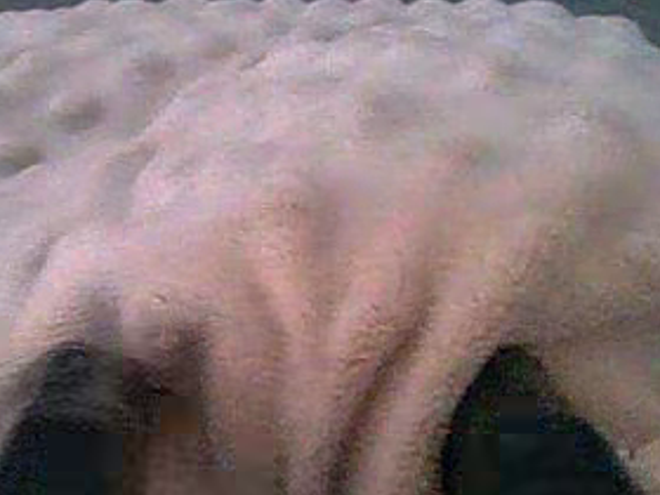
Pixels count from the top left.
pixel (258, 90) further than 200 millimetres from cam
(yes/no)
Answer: no
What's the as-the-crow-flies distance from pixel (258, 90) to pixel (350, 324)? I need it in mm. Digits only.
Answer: 79
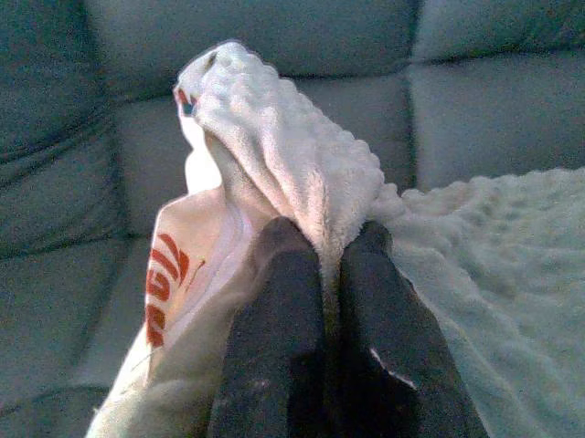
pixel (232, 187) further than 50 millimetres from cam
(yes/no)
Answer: yes
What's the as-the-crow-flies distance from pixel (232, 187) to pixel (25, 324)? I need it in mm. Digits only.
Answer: 564
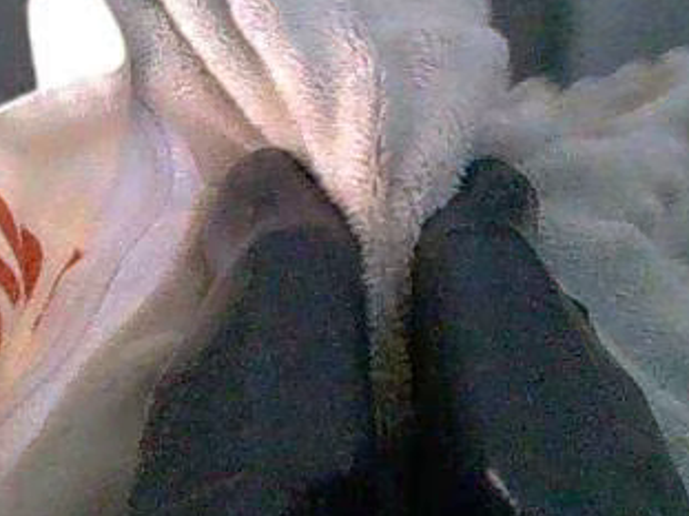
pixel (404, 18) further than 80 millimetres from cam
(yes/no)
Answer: yes
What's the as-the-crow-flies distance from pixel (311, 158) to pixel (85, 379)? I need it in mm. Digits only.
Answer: 32
